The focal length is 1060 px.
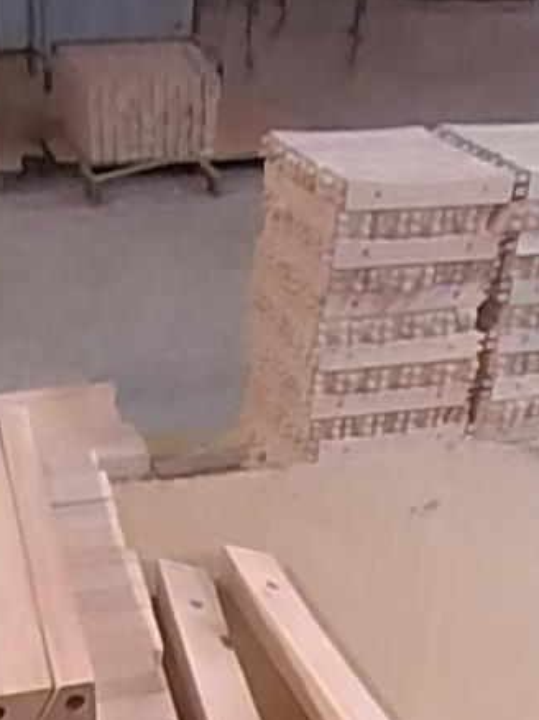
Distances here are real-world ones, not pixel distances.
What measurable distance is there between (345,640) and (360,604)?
4.7 centimetres

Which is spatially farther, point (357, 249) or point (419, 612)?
point (357, 249)

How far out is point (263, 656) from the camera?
0.669 meters

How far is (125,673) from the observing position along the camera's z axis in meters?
0.501

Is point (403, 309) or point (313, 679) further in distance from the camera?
point (403, 309)

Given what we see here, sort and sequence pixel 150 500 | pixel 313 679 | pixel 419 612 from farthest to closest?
pixel 150 500
pixel 419 612
pixel 313 679

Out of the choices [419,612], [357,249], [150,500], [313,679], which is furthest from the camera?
[357,249]

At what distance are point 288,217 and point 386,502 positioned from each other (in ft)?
2.510

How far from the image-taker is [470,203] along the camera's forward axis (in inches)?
57.22

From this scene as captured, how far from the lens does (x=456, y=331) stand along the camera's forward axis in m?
1.577

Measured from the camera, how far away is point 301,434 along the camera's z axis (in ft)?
5.301

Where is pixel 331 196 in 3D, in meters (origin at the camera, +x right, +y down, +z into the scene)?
(0.080, -0.215, 1.436)

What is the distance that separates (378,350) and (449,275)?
5.62 inches

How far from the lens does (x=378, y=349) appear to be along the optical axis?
153.4cm

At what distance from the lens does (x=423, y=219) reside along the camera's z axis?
1452mm

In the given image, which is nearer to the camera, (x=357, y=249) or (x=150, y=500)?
(x=150, y=500)

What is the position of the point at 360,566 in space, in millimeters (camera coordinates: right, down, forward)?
(69, 156, 797)

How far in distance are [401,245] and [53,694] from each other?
1096mm

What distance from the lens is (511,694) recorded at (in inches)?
26.65

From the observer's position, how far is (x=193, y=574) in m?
0.726

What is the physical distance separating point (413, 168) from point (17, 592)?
1.035 meters

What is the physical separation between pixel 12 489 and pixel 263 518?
0.298 meters

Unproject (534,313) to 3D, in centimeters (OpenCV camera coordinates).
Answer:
(38.7, -6.6, 158.8)
